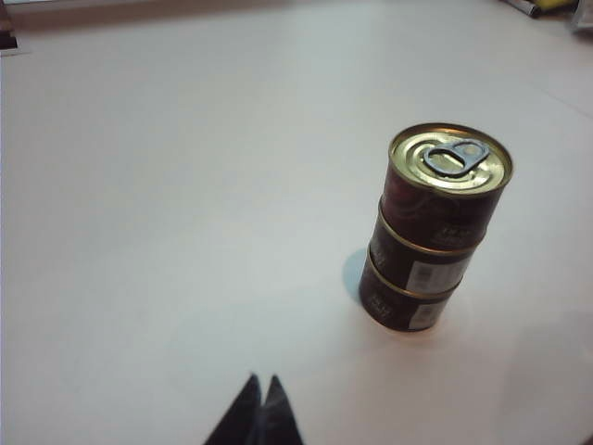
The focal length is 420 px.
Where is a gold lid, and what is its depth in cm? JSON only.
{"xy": [456, 159], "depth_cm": 19.2}
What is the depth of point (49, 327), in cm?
23.3
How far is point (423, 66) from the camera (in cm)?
51.2
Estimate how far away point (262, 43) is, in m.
0.534
